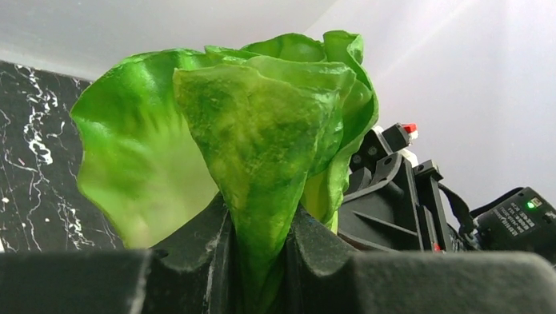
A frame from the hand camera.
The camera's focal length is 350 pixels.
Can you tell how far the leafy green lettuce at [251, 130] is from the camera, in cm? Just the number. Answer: 10.4
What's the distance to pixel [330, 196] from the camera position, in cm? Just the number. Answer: 13.6
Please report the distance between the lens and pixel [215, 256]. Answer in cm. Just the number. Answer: 7.9
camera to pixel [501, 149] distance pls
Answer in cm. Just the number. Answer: 70.2
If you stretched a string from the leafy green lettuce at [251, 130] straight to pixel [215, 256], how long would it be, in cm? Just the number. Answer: 4.0
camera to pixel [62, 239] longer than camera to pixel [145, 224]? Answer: Yes
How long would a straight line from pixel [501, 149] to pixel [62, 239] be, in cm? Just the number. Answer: 77.1
